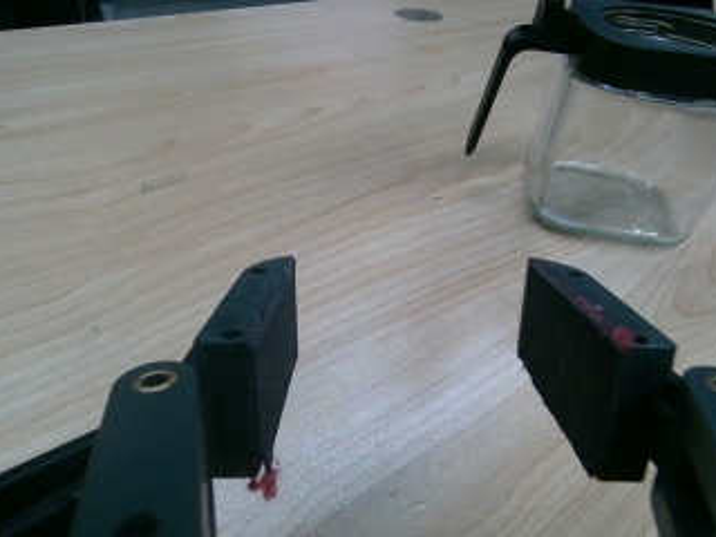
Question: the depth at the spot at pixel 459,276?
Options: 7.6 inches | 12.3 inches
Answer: 7.6 inches

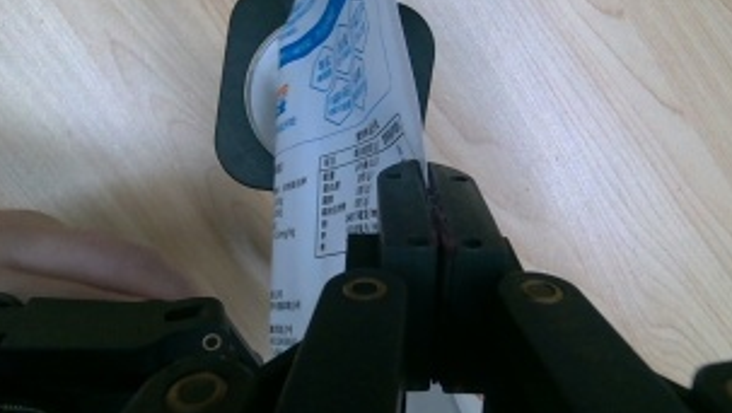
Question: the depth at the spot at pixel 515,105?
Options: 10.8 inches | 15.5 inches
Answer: 10.8 inches

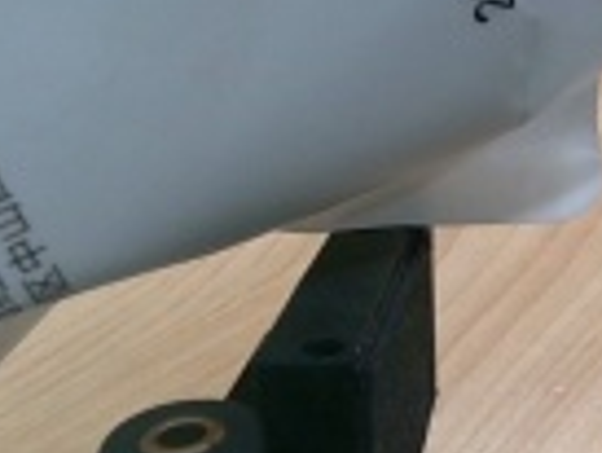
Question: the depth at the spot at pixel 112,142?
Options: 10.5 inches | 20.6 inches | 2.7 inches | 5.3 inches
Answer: 2.7 inches

